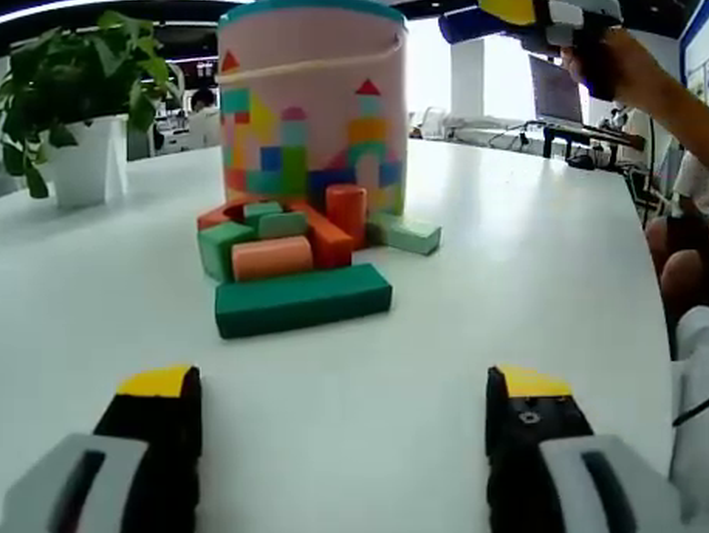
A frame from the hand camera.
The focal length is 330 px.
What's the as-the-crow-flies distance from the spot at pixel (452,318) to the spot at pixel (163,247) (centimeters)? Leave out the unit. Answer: 23.1
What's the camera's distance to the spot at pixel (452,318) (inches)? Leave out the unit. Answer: 6.7
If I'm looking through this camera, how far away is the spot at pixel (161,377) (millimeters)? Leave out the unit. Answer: 94
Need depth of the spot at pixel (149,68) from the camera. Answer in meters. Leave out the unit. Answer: 0.377
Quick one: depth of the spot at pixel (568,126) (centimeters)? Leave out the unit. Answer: 84.7
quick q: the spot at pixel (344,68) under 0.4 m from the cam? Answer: yes
